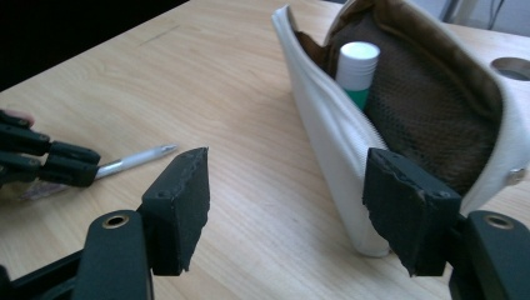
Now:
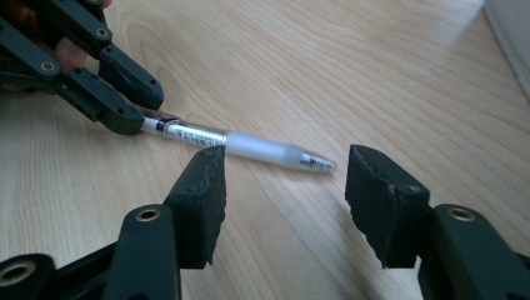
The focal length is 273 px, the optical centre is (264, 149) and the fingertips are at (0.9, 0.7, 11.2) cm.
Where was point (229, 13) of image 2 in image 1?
[132, 120]
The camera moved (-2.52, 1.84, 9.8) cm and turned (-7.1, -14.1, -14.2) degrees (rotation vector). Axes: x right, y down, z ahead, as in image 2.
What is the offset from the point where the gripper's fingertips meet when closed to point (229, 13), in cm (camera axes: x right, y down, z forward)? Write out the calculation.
Match in image 1: (132, 120)
Lens distortion: small
With the camera's turn undone = (132, 120) rotated by (7.1, 14.1, 14.2) degrees = (219, 67)
Shift in y = 67 - 13 = 54 px
Pixels from centre = 67 - 149 = -82 px
Depth = (focal length * move down - pixels from centre * move ahead) / shift = (273 * 1.84 - (-82) * 9.8) / 54 = (502.32 - (-803.6)) / 54 = 1305.92 / 54 = 24.2 cm
Right of the camera ≈ -3.1 cm
Down from the camera ≈ -12.2 cm
Offset = (right, down, depth) - fingertips = (-3.1, -12.2, 24.2) - (0.9, 0.7, 11.2) = (-4.0, -12.9, 13.0) cm
Between the fingers? no
